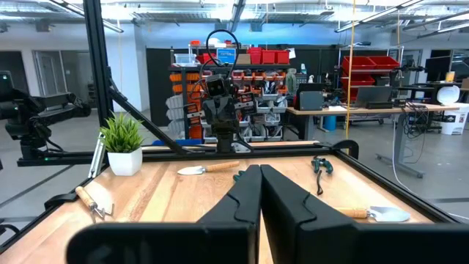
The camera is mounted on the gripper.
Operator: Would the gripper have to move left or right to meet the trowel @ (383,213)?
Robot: right
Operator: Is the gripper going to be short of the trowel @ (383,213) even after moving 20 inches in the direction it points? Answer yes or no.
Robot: No.
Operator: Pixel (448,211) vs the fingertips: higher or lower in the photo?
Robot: Lower.
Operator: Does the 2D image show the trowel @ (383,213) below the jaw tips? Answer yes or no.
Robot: Yes.
